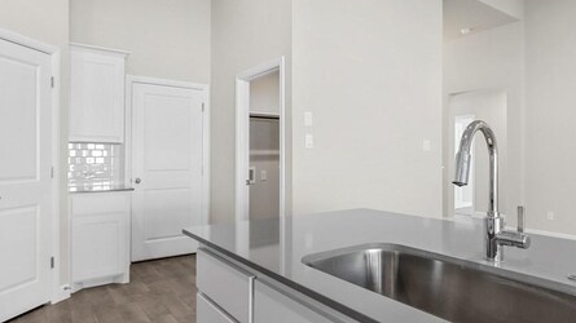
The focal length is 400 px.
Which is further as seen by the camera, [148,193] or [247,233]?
[148,193]

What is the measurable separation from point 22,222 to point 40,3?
168 cm

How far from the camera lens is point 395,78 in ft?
12.9

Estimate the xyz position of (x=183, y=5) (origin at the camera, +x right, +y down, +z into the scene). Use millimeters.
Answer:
(-1239, -1859, 4781)

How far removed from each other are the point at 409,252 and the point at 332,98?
7.94 ft

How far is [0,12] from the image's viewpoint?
112 inches

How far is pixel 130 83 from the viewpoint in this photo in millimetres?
4445

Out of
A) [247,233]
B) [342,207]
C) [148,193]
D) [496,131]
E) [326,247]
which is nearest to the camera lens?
[326,247]

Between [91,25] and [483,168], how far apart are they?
233 inches

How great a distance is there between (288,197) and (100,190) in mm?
1714

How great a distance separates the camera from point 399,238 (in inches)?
53.4

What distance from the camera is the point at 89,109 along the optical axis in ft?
12.8

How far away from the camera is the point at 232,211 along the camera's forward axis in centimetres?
441

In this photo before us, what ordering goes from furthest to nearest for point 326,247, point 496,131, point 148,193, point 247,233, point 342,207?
1. point 496,131
2. point 148,193
3. point 342,207
4. point 247,233
5. point 326,247

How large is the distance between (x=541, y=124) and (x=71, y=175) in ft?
18.9

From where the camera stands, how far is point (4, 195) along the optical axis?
2922mm

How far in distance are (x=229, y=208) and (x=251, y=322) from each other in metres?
3.39

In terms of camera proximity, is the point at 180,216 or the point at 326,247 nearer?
the point at 326,247

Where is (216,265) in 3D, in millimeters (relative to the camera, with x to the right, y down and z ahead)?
(-235, 347, 1353)

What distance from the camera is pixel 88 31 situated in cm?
424

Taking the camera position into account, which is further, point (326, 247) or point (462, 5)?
point (462, 5)

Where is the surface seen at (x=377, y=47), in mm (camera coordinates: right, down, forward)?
(868, -1109, 3787)

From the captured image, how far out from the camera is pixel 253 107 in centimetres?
544
